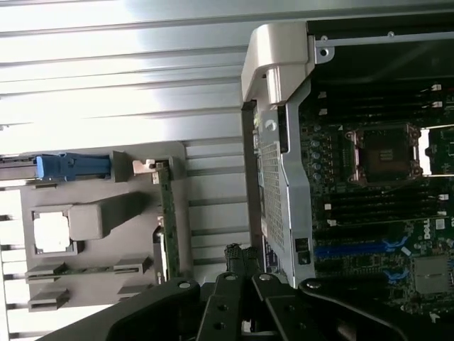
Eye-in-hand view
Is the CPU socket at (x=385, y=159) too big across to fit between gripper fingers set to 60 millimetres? Yes
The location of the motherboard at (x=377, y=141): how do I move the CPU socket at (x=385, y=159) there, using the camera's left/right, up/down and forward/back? Left 10 millimetres, up 23 millimetres, back 1 millimetre
